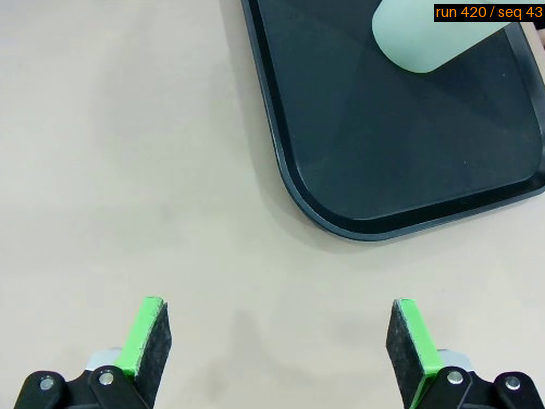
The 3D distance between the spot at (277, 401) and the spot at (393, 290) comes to 108 millimetres.
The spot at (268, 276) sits 245 millimetres from the camera.
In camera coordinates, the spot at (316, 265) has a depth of 251 millimetres.
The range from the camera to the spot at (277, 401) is 235 millimetres.
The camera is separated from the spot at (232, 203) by 247 millimetres.
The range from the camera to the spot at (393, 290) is 258 millimetres.
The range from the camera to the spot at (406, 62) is 267 millimetres.
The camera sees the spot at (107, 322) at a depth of 223 millimetres.
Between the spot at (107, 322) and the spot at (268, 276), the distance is 106 millimetres.
